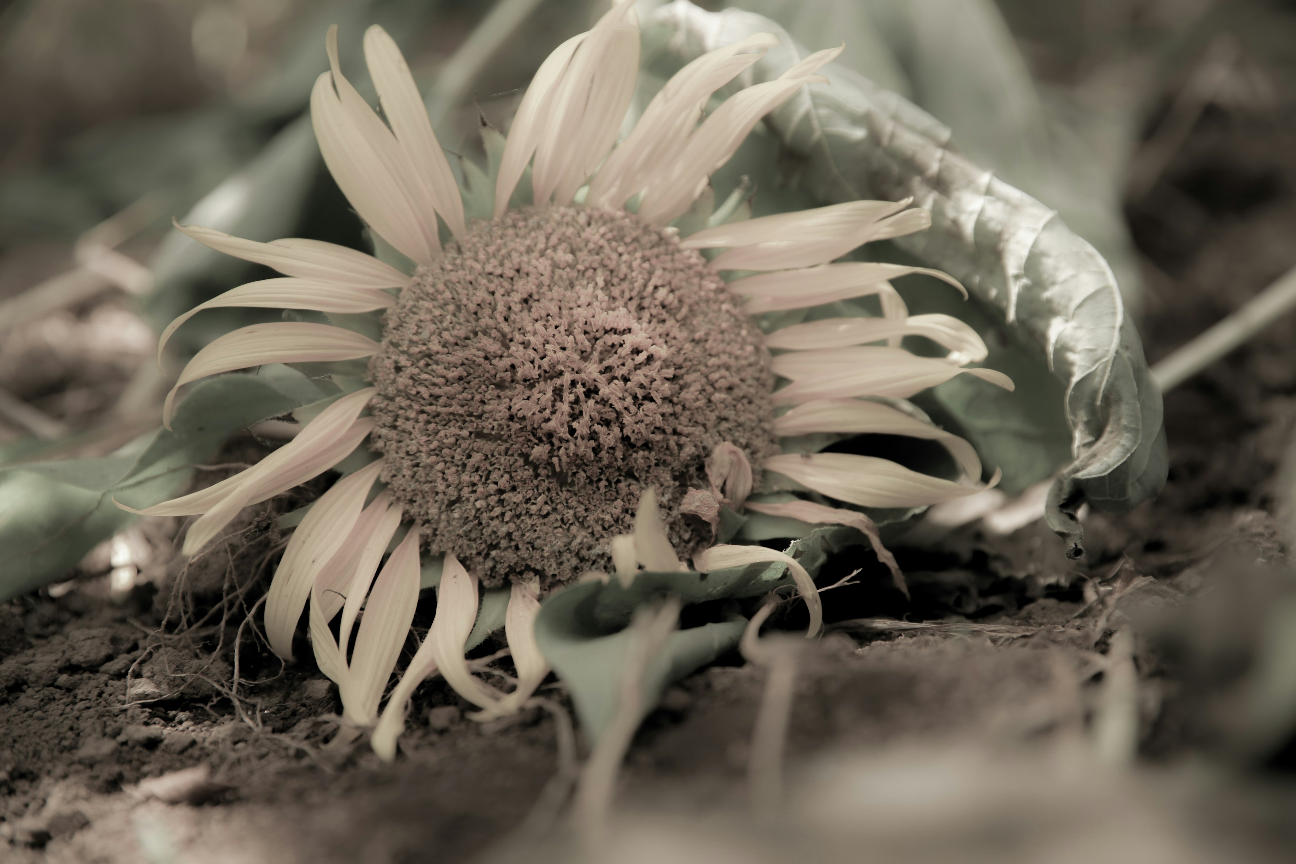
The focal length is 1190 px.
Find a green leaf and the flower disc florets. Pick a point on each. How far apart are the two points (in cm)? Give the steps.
Green leaf: pixel (613, 606), depth ≈ 29.0 cm
Flower disc florets: pixel (560, 390), depth ≈ 31.6 cm
Difference in the image plane ≈ 5.5 cm
Depth difference = 31.6 − 29.0 = 2.6 cm
Distance = √(difference in the image plane² + depth difference²) = √(5.5² + 2.6²) = 6.1 cm
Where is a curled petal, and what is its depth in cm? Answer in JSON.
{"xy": [284, 460], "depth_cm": 30.9}
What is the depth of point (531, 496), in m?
0.32
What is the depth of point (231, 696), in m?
0.31
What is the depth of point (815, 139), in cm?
35.1
